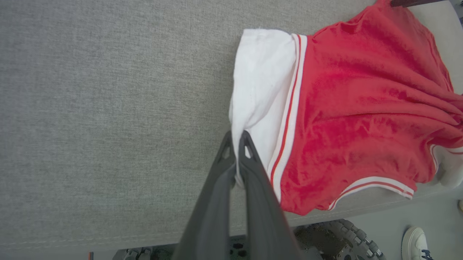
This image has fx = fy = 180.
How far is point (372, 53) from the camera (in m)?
0.206
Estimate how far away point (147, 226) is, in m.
0.141
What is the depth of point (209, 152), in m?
0.152
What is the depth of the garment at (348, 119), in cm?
20.9
